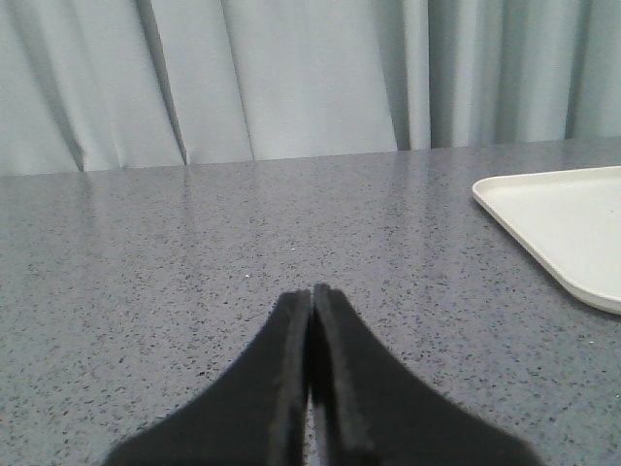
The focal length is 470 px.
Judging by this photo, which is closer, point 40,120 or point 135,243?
point 135,243

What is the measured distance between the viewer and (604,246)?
329mm

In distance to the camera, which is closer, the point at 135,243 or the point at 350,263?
the point at 350,263

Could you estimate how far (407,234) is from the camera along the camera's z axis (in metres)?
0.376

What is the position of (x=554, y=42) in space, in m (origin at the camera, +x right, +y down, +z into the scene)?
(0.289, -0.201, 0.570)

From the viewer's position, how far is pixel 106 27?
1.808 ft

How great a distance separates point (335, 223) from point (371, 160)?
0.197 meters

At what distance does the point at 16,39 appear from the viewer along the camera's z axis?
1.845 feet

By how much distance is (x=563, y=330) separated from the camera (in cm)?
25.0

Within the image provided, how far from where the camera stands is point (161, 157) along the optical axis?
62.0cm

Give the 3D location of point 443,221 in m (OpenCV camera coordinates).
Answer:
(0.109, 0.009, 0.392)

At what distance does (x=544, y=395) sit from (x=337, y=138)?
44.4 cm

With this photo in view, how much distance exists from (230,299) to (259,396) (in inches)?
9.43

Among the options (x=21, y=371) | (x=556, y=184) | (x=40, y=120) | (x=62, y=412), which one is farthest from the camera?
(x=40, y=120)

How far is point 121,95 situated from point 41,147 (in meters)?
0.135

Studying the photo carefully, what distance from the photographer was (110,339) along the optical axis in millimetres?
273

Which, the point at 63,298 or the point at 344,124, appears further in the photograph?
the point at 344,124

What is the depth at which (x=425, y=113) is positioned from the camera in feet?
1.996

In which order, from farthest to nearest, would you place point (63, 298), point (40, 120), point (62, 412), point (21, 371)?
point (40, 120) > point (63, 298) > point (21, 371) > point (62, 412)

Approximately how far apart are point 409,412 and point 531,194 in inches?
16.13

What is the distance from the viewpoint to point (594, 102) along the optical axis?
0.622 m

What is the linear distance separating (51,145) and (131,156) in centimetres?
10.1

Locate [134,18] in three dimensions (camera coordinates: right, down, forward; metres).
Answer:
(-0.204, -0.222, 0.554)
